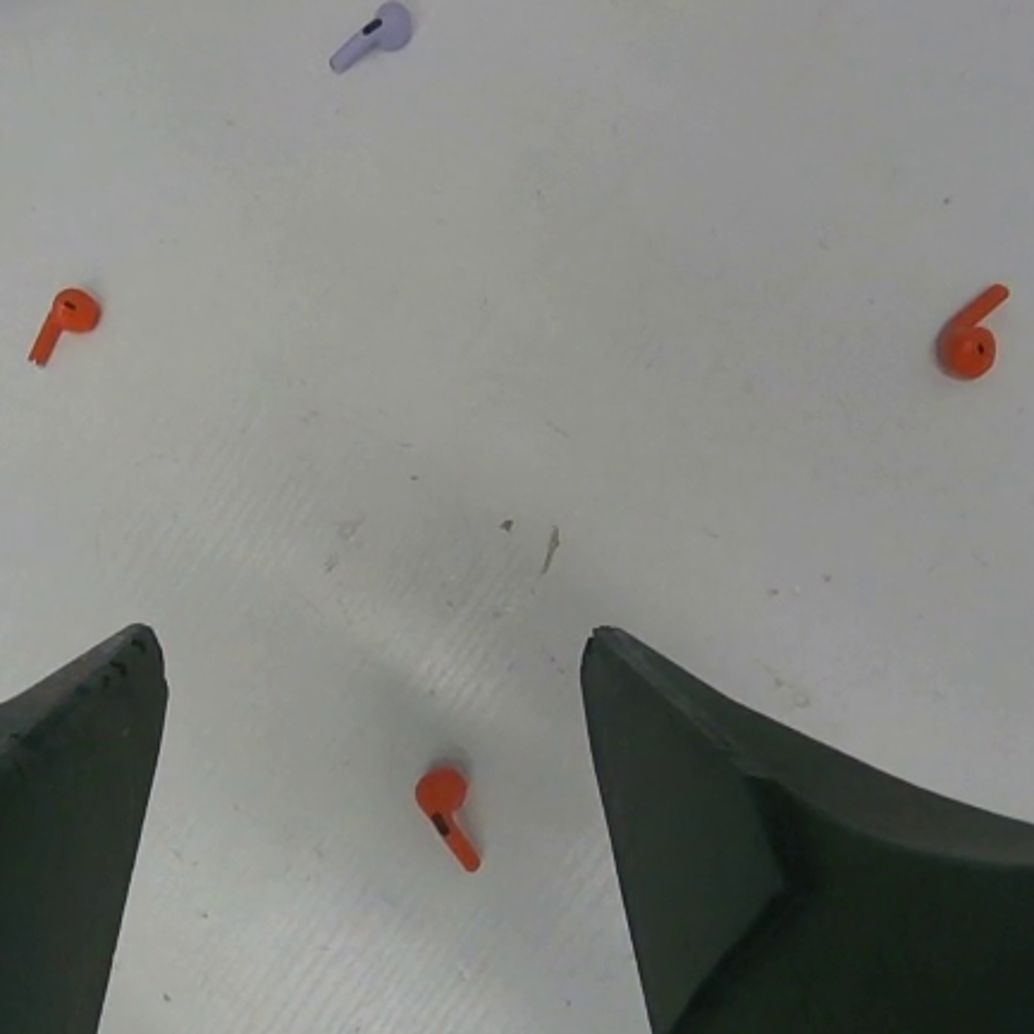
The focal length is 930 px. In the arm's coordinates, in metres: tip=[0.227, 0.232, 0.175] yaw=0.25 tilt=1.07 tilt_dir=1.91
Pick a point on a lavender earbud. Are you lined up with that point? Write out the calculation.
Lavender earbud: pixel (388, 34)
Going straight down, the gripper lands at: (455, 676)
Error right in the picture ≈ -0.022 m
Error up in the picture ≈ 0.230 m
Picture right, in the arm's axes = (cos(yaw), sin(yaw)) = (cos(0.25), sin(0.25)) = (0.969, 0.247)
Picture up, in the arm's axes = (-sin(yaw), cos(yaw)) = (-0.247, 0.969)
Move = error right × picture right + error up × picture up = -0.022 × (0.969, 0.247) + 0.230 × (-0.247, 0.969) = (-0.078, 0.217) m
New position = tip + move = (0.227, 0.232) + (-0.078, 0.217) = (0.149, 0.449) m
Distance to move = √((-0.078)² + 0.217²) = 0.231 m
Lined up (within 0.02 m)? 0.231 ≥ 0.02, so no
